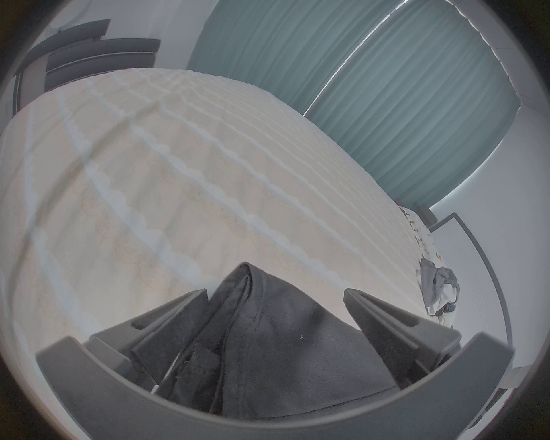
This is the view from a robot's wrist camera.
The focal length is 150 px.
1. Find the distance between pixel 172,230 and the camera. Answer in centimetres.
10 cm
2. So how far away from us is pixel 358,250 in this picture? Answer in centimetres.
24 cm
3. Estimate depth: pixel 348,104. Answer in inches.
41 in
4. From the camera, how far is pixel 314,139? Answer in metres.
0.57 m
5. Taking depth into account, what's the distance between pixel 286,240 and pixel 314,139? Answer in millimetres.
569 mm
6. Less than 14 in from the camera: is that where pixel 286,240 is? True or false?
true
